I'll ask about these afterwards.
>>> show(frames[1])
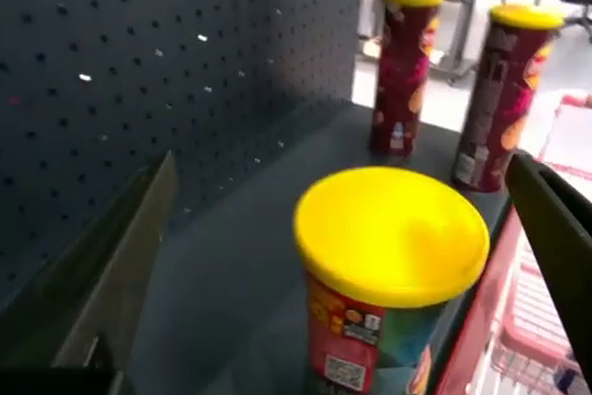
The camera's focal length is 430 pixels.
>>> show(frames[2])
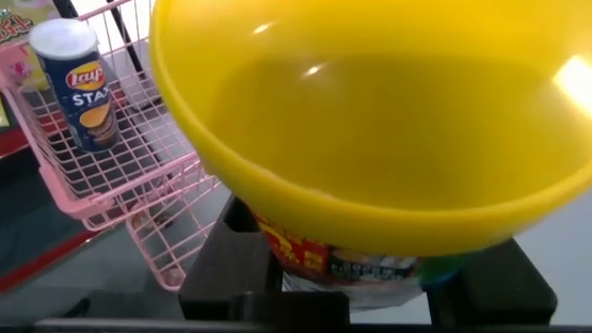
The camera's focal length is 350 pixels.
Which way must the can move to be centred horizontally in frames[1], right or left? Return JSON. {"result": "left"}
